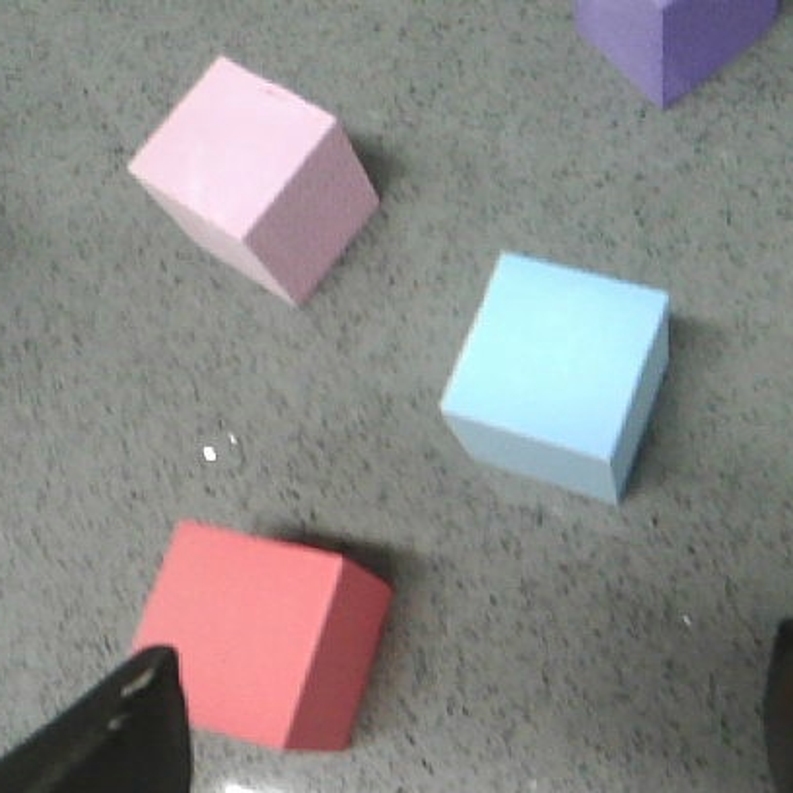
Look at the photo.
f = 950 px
[INFO] the purple cube seen at (665,43) lateral offset from the fingertips: Right by 7 cm.
[INFO] forward distance from fingertips along the approach axis to the purple cube seen at (665,43): 30 cm.
[INFO] Vertical gripper aim correction toward the purple cube seen at (665,43) (wrist cam): Up.
